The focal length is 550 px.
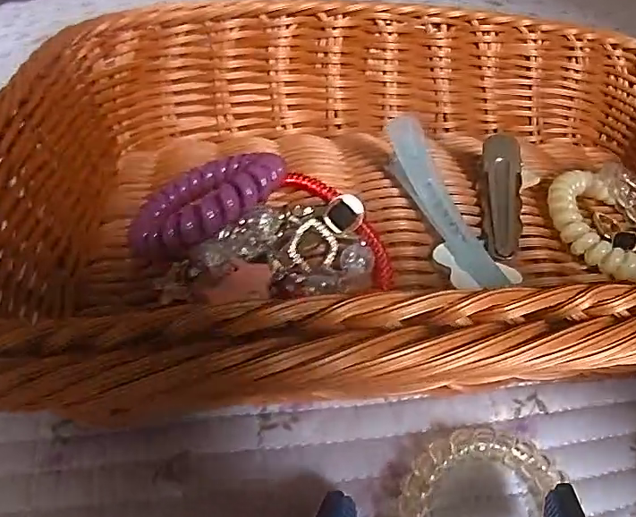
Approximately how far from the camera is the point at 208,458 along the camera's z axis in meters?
0.131

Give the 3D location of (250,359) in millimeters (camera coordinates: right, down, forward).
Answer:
(-10, 15, 81)

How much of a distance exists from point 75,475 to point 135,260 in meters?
0.069

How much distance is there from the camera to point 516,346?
0.275 feet

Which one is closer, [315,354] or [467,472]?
[315,354]

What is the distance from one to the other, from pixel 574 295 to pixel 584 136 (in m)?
0.190

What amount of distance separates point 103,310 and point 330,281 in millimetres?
68

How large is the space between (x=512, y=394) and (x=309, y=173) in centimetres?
10.5

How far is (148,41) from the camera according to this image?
217mm

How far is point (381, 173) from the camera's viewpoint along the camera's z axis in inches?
7.66

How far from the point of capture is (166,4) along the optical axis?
8.45 inches

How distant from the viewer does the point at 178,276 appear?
147mm

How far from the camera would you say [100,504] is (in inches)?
4.75

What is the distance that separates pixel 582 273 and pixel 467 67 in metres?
0.119

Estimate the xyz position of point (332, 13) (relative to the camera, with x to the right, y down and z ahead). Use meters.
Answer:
(0.001, -0.105, 0.221)

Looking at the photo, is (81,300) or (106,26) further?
(106,26)

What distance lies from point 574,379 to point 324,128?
0.150 meters

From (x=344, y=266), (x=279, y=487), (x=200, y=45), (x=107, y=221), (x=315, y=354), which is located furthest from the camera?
(x=200, y=45)

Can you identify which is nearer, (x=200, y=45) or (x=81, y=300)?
(x=81, y=300)

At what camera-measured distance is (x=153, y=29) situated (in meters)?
0.215

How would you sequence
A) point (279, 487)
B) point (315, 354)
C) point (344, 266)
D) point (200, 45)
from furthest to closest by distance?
point (200, 45), point (344, 266), point (279, 487), point (315, 354)

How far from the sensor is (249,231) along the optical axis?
148 mm

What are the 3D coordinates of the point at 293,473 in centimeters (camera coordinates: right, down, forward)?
(-0.7, 5.2, 12.8)
